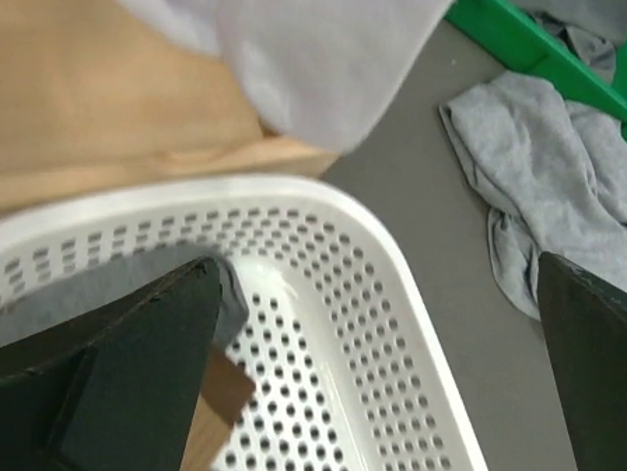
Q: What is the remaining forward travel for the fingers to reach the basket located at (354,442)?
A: 2.3 centimetres
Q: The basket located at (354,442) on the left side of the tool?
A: yep
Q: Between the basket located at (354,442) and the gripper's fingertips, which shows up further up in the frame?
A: the gripper's fingertips
